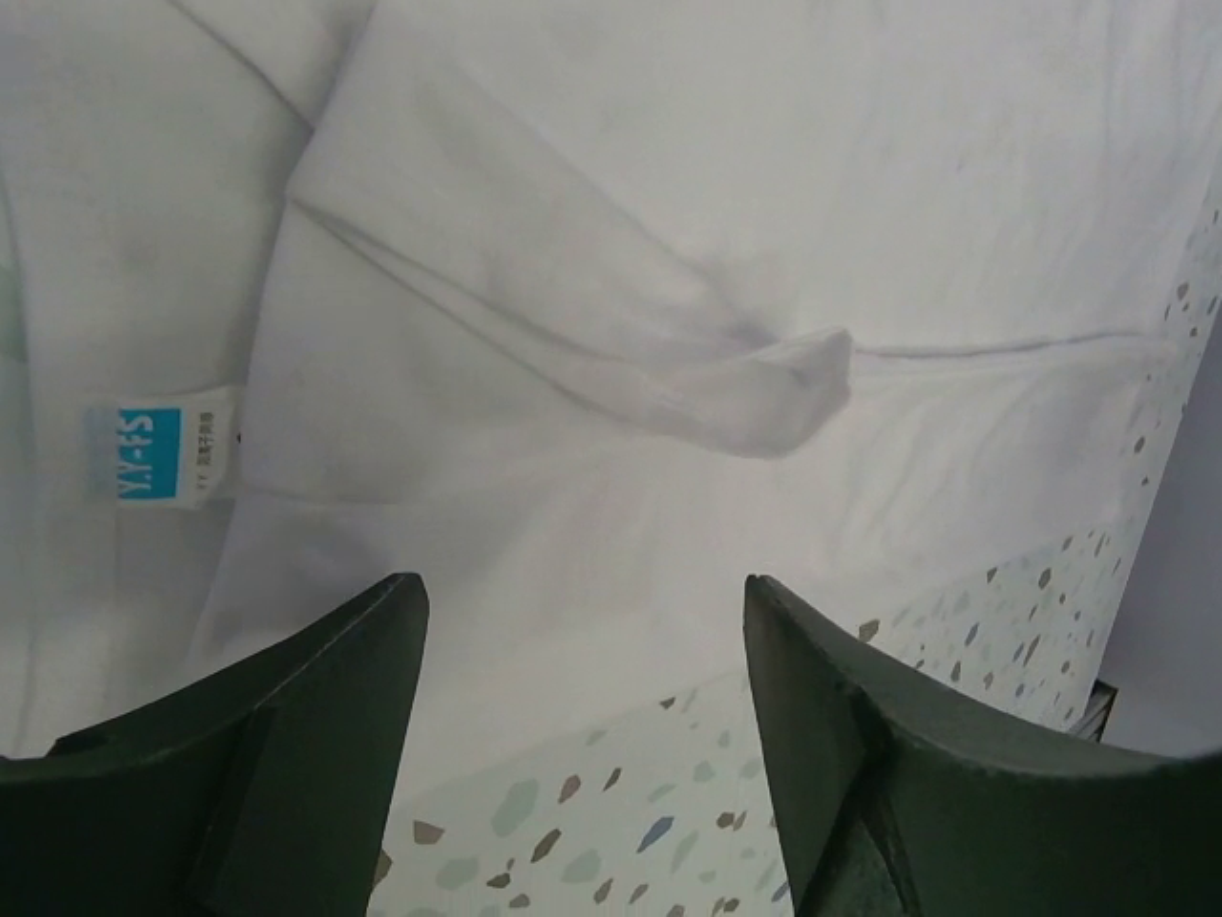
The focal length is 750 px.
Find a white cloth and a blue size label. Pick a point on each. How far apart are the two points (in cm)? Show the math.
White cloth: pixel (149, 151), depth ≈ 12.9 cm
Blue size label: pixel (149, 430), depth ≈ 14.3 cm
Offset across the image ≈ 4.9 cm
Depth offset = 14.3 - 12.9 = 1.4 cm
Straight-line distance = sqrt(offset across the image^2 + depth offset^2) = sqrt(4.9^2 + 1.4^2) = 5.1 cm
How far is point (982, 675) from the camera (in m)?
0.49
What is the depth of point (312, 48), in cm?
13.9
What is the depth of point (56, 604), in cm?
14.2
